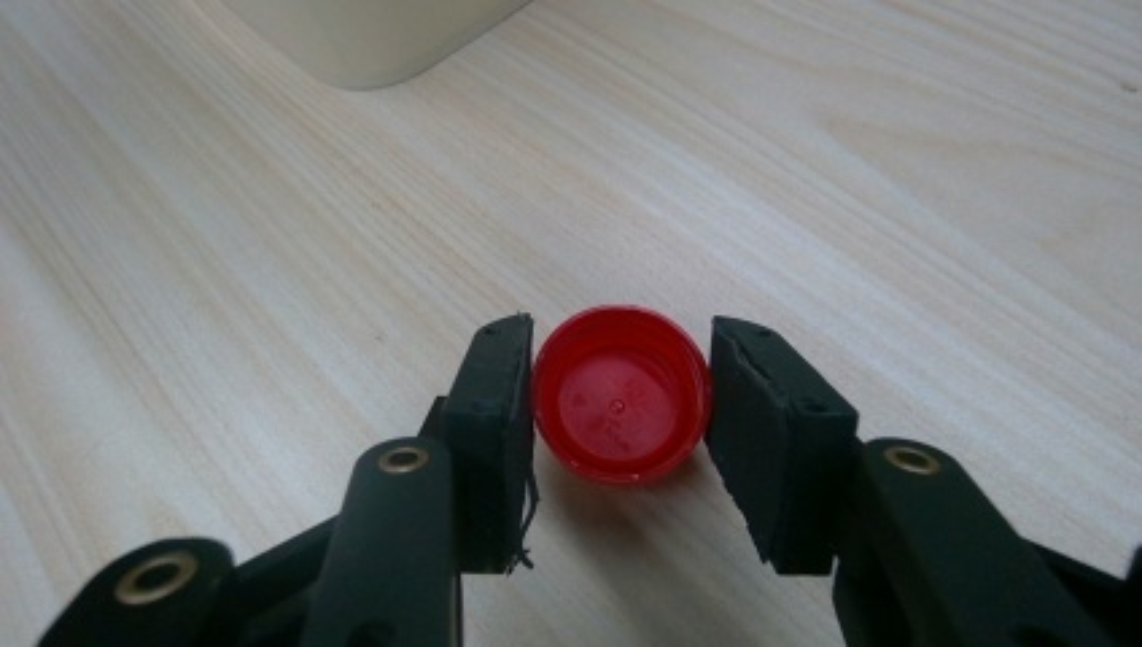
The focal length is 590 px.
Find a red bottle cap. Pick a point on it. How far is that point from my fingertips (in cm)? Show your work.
Where the fingertips would meet: pixel (616, 357), depth ≈ 11.2 cm
Red bottle cap: pixel (620, 384), depth ≈ 9.6 cm
Forward = object depth - fingertip depth = 9.6 - 11.2 = -1.6 cm
Right of the fingertips ≈ -0.1 cm
Down from the fingertips ≈ 0.3 cm
Straight-line distance = sqrt(forward^2 + right^2 + down^2) = sqrt((-1.6)^2 + (-0.1)^2 + 0.3^2) = 1.6 cm
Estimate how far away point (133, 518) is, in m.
0.121
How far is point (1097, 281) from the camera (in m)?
0.126
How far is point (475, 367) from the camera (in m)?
0.081
